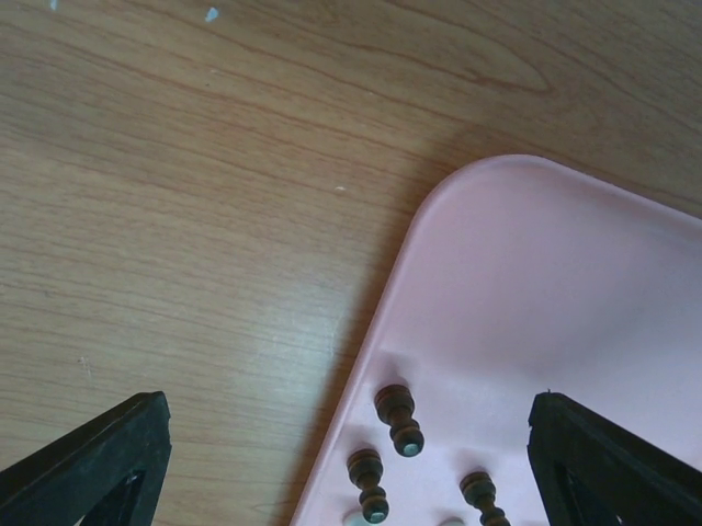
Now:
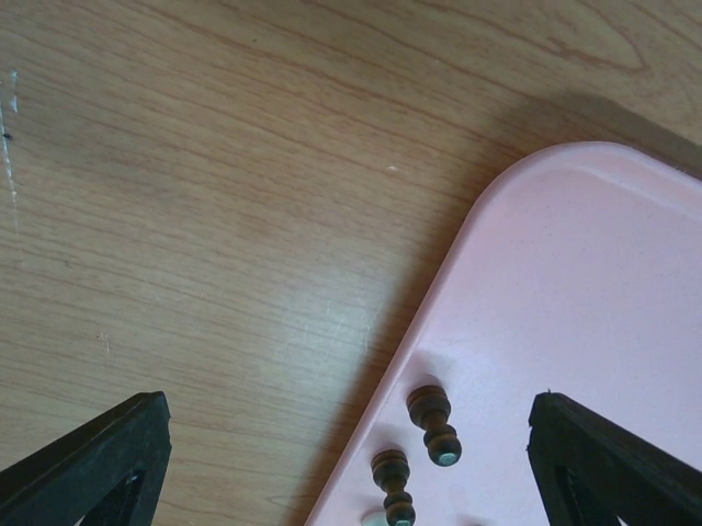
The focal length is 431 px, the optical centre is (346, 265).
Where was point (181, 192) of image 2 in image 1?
[150, 221]
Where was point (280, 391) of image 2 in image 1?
[255, 401]
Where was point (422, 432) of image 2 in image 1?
[389, 427]
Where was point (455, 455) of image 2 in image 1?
[418, 445]
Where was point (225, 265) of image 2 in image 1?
[195, 286]
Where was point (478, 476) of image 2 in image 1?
[449, 468]
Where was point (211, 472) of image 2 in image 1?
[195, 485]
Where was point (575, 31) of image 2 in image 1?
[487, 62]
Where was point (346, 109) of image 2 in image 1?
[293, 139]
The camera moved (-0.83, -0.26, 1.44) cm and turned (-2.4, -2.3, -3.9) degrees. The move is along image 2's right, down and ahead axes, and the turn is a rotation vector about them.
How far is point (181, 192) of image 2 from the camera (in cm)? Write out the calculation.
Match in image 1: (150, 221)
Lens distortion: small
Without the rotation = (150, 221) rotated by (2.4, 2.3, 3.9) degrees = (173, 191)
Shift in x = 173 - 181 = -8 px, too small to triangulate
Depth: about 12.6 cm
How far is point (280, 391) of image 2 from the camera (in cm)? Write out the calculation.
Match in image 1: (255, 401)
Lens distortion: small
Without the rotation = (255, 401) rotated by (2.4, 2.3, 3.9) degrees = (266, 375)
Shift in y = 375 - 391 = -16 px
Pixels from centre = 375 - 265 = 110 px
Depth = (focal length * move down - pixels from centre * move ahead) / shift = (431 * (-0.26) - 110 * 1.44) / (-16) = (-112.06 - 158.4) / (-16) = -270.46 / (-16) = 16.9 cm
